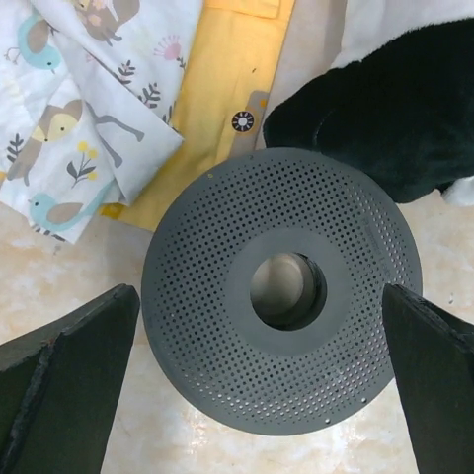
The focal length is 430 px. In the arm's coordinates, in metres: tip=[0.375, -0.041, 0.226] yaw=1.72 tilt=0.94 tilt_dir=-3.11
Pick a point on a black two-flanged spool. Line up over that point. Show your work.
Black two-flanged spool: at (279, 379)
Spot straight below the gripper: (226, 278)
Error right in the picture ~ 0.038 m
Error up in the picture ~ -0.071 m
Picture right, in the arm's axes = (cos(yaw), sin(yaw)) = (cos(1.72), sin(1.72)) = (-0.149, 0.989)
Picture up, in the arm's axes = (-sin(yaw), cos(yaw)) = (-0.989, -0.149)
Move = error right * picture right + error up * picture up = 0.038 * (-0.149, 0.989) + (-0.071) * (-0.989, -0.149) = (0.065, 0.048) m
Target = tip + move = (0.375, -0.041) + (0.065, 0.048) = (0.440, 0.007) m
Distance to move = sqrt(0.065**2 + 0.048**2) = 0.081 m
Lined up to begin with (within 0.02 m)? 0.081 >= 0.02, so no
